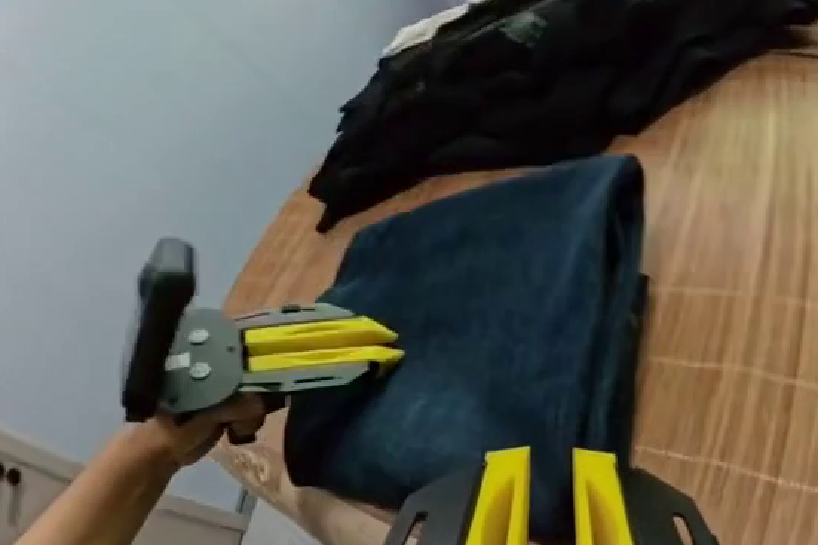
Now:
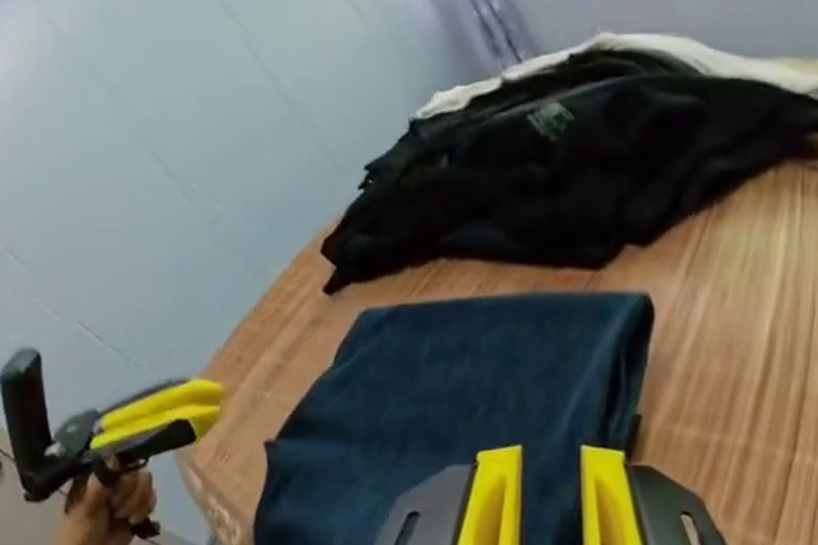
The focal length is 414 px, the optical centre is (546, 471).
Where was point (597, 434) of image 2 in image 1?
[601, 288]
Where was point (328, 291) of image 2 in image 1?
[321, 230]
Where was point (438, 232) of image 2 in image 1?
[426, 151]
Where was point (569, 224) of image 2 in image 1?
[557, 122]
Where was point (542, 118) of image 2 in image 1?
[516, 28]
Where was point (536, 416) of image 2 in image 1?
[541, 278]
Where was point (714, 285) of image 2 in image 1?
[709, 162]
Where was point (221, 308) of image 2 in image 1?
[214, 275]
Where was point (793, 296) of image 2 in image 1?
[787, 165]
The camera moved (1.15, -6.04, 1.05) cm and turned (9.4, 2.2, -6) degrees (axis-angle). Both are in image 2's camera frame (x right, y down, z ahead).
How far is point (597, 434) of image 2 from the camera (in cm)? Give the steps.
In image 1: (601, 288)
Lens distortion: too large to triangulate
Depth ≈ 33.3 cm
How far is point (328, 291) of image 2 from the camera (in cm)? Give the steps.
In image 1: (321, 230)
Lens distortion: too large to triangulate
Depth ≈ 90.6 cm
